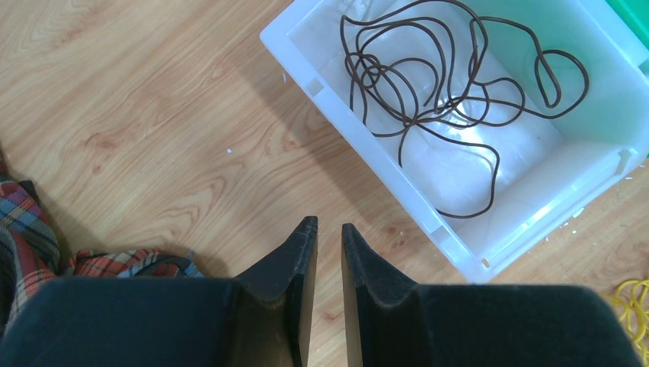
Prompt: In order to align with the white plastic bin at (569, 154), should the arm translate left or right?
Response: right

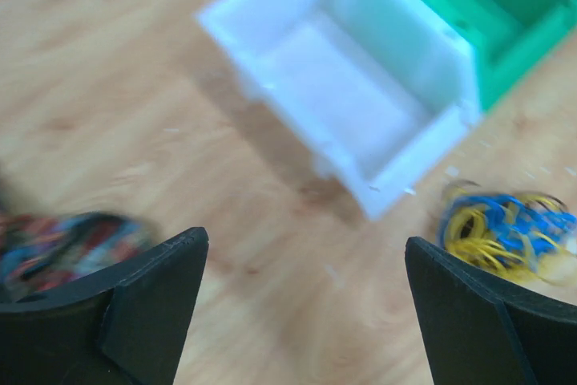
Prompt: In order to align with the white plastic bin at (358, 67), should the arm translate left or right?
Response: right

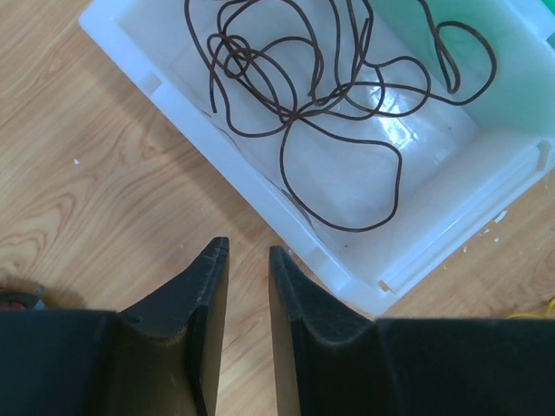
Prompt: In order to align with the white plastic bin at (484, 148), should the arm translate left or right?
Response: right

